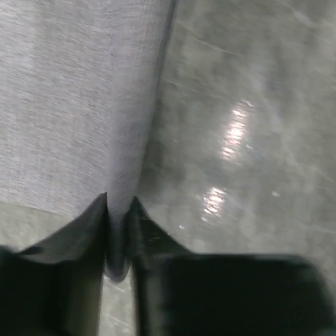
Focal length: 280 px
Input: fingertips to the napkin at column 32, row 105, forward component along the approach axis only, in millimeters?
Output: Still 53 millimeters.
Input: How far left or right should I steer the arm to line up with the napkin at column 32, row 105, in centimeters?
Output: 5.3 centimeters left.
